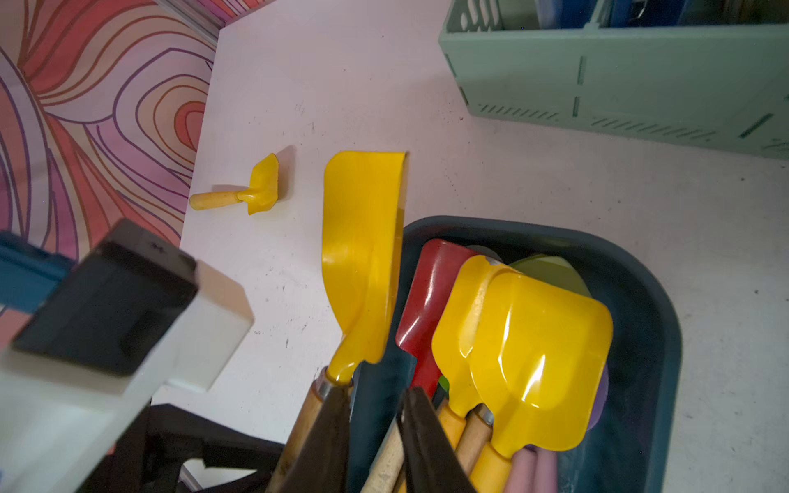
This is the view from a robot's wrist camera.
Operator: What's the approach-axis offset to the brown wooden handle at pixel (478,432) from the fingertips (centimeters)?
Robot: Approx. 5.0cm
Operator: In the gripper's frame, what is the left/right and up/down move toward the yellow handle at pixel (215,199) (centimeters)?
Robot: 26.3cm left, 4.4cm down
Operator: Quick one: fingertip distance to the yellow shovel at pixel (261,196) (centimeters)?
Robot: Approx. 35.3cm
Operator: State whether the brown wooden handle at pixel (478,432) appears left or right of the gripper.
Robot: Right
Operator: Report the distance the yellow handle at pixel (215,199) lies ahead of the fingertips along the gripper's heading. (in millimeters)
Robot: Approx. 352mm
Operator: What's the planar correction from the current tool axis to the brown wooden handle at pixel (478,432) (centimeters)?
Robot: 6.3cm right, 9.7cm down
